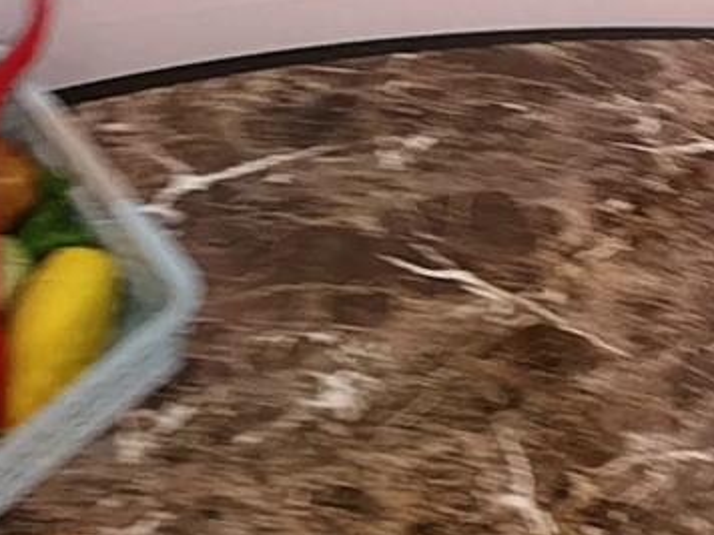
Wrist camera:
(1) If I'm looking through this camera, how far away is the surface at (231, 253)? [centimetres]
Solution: 40.3 cm
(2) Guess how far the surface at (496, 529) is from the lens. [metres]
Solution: 0.352 m
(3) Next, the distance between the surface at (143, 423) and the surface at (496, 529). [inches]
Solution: 7.8 in
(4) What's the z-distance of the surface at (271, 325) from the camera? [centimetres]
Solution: 38.7 cm
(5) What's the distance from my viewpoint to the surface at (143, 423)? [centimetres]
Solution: 34.3 cm
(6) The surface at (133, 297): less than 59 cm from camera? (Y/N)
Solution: Y
